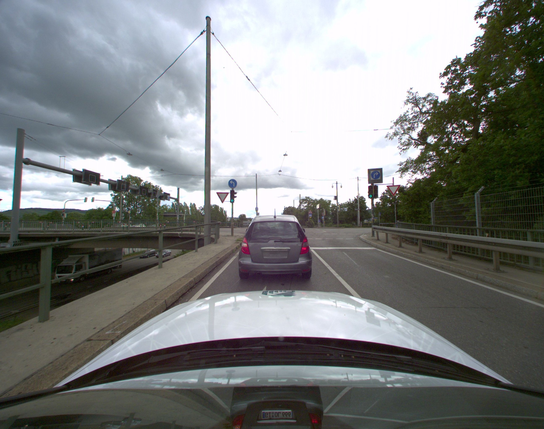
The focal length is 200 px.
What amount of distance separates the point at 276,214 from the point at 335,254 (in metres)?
3.80

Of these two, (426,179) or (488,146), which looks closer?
(488,146)

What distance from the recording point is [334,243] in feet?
37.3

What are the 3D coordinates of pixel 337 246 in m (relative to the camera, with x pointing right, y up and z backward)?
(3.08, -1.62, -10.19)

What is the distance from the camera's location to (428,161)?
1743 centimetres

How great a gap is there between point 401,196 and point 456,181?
3669 mm

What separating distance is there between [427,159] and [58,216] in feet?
232

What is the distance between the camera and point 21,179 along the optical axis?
602 inches

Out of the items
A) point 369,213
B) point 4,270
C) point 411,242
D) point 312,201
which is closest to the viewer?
point 411,242

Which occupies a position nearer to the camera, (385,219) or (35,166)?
(35,166)

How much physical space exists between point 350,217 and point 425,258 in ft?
149

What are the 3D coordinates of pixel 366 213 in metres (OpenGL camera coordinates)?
(21.89, -0.16, -49.26)

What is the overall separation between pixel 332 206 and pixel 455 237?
50.9 metres

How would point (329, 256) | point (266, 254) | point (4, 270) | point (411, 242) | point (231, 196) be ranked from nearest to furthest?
point (266, 254), point (329, 256), point (411, 242), point (231, 196), point (4, 270)

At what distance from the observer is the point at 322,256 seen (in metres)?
7.67

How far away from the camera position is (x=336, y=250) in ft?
28.6

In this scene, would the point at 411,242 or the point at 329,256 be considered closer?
the point at 329,256

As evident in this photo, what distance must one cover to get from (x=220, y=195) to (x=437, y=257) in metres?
11.7

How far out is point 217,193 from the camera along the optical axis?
13700mm

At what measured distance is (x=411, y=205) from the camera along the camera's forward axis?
13874 millimetres

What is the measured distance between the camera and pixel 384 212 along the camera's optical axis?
4965 centimetres

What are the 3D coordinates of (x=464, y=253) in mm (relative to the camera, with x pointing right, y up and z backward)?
(6169, -1290, -6669)

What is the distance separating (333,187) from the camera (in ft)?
91.3
